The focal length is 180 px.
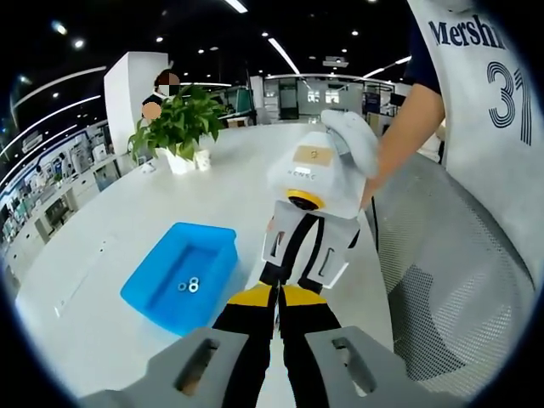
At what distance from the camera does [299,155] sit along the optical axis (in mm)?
115

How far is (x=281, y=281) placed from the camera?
165mm

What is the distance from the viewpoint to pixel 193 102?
0.526 metres

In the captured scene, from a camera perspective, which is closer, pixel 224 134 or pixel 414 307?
pixel 414 307

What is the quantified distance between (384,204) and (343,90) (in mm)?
5989

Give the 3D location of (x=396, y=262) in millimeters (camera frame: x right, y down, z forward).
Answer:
(199, 92, 237)

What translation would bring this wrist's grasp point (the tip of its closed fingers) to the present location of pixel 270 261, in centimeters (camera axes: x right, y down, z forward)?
(-0.8, -0.4, 5.7)

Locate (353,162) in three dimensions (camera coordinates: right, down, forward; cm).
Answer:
(5.5, -3.1, 11.8)

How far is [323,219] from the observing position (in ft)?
0.531

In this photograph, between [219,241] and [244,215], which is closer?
[219,241]

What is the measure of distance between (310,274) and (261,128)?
1513mm

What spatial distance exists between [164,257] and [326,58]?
5858 millimetres

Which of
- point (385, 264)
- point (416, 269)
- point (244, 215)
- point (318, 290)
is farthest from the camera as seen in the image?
point (244, 215)

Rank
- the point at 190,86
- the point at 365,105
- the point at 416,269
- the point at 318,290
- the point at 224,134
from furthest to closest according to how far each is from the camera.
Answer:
the point at 365,105 > the point at 224,134 > the point at 190,86 > the point at 416,269 > the point at 318,290

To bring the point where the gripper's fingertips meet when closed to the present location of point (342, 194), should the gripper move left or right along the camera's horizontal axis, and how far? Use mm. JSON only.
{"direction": "right", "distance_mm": 40}

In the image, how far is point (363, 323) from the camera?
165mm

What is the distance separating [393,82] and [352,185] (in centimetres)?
665.8

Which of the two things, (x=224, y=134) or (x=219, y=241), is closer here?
(x=219, y=241)

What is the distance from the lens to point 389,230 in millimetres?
283

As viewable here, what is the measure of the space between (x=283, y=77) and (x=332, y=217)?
20.170ft

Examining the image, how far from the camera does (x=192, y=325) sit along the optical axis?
0.483 feet

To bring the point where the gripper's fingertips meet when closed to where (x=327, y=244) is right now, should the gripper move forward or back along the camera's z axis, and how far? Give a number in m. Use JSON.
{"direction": "forward", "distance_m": 0.039}

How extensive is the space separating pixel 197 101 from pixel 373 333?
2.513 ft

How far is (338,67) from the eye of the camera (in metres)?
4.170

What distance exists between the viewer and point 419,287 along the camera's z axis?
7.10 inches

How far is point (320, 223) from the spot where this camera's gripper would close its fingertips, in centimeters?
7.5

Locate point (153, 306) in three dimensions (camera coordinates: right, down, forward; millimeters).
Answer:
(-181, 149, 189)
